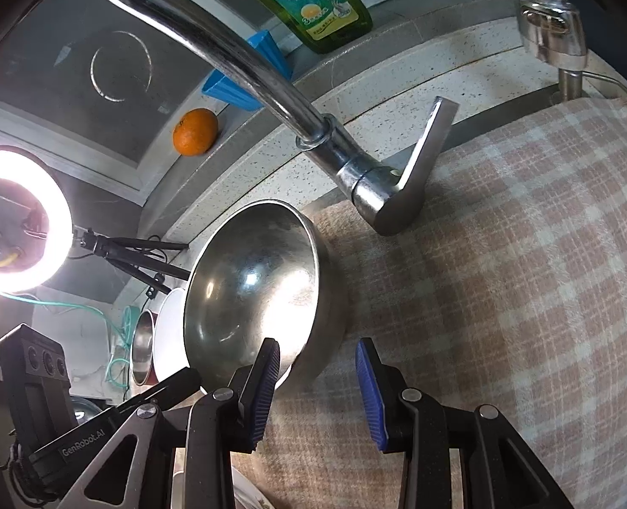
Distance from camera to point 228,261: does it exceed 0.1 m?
Yes.
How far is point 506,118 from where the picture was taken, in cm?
That's 16.0 cm.
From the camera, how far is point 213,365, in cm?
Estimated at 18.2 cm.
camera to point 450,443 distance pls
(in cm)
5.7 cm from the camera.
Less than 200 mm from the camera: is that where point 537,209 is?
Yes.
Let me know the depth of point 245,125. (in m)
The depth is 0.281 m.
